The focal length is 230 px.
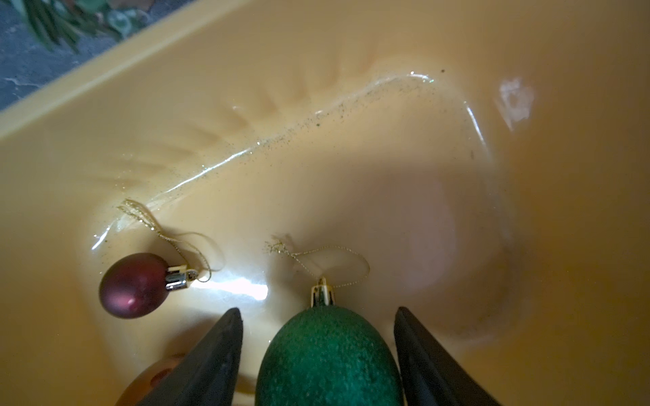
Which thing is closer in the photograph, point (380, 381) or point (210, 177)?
point (380, 381)

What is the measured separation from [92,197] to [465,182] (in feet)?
0.59

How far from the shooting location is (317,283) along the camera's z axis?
12.1 cm

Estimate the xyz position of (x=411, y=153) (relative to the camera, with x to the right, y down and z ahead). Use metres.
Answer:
(0.044, -0.020, 0.111)

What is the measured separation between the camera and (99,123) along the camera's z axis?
0.07m

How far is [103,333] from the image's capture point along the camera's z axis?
0.12 meters

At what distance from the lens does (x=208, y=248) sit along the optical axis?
0.12 metres

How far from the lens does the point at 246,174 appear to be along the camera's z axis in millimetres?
115

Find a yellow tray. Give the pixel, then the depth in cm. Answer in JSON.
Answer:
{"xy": [317, 105], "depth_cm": 10.9}

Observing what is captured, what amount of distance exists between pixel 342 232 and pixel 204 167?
76 mm

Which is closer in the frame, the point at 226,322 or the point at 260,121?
the point at 226,322

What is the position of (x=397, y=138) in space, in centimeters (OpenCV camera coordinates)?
(3.8, -2.7, 11.0)

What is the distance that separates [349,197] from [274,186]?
1.52 inches

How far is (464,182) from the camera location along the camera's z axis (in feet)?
0.37

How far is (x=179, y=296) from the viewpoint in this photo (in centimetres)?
12.4

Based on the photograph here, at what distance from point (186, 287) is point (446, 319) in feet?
0.46

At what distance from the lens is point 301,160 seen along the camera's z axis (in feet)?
0.37
